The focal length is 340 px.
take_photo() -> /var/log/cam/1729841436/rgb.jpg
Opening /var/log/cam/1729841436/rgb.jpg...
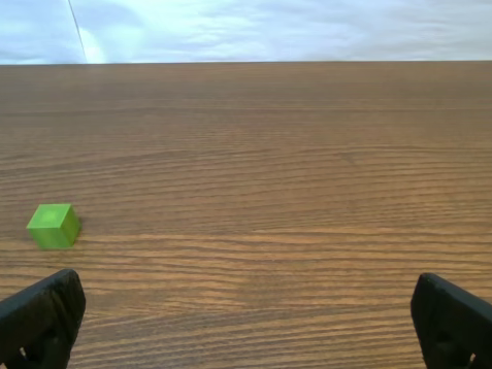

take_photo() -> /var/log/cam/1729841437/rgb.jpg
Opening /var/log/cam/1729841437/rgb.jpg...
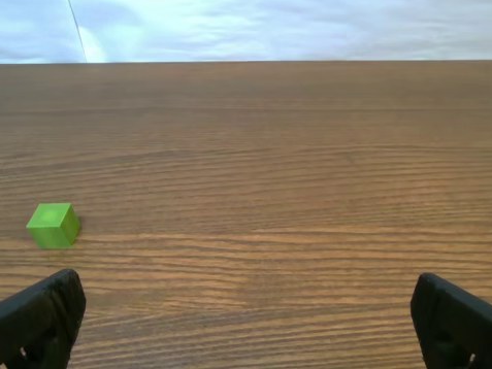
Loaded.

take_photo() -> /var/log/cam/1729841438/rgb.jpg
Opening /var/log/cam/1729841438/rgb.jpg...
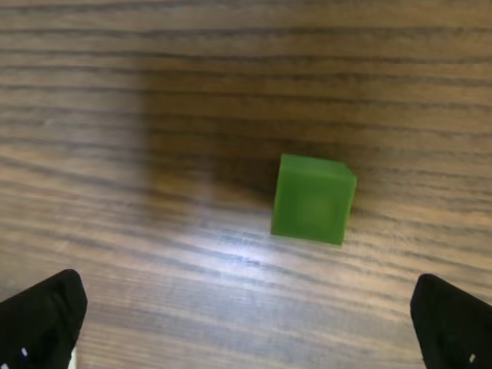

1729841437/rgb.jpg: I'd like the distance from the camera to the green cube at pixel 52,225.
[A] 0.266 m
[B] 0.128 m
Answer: [A]
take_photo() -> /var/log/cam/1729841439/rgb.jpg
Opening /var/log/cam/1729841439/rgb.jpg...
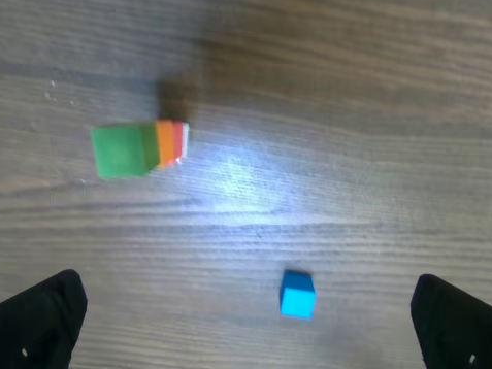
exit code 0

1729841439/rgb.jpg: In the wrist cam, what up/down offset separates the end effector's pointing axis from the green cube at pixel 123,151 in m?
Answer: up: 0.010 m
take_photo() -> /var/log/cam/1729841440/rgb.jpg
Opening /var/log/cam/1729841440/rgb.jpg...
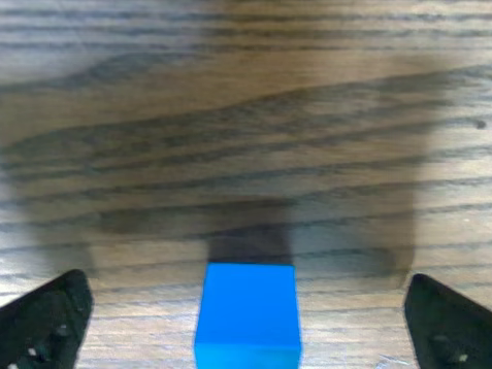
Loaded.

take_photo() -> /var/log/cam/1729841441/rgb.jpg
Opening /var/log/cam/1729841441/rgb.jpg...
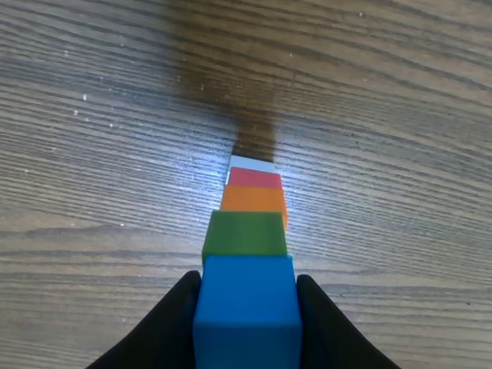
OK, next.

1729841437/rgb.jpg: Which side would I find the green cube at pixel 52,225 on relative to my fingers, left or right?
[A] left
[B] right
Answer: [A]
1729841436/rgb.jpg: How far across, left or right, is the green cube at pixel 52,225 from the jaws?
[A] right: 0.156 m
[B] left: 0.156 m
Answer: [B]
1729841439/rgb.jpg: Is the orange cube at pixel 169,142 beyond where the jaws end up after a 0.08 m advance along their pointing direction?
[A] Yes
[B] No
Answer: [A]
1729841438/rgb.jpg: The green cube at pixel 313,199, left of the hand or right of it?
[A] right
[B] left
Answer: [A]
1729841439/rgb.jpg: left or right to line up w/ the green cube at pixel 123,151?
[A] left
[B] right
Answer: [A]
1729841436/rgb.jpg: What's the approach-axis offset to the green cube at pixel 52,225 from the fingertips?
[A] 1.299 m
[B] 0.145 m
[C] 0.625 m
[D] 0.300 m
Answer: [B]
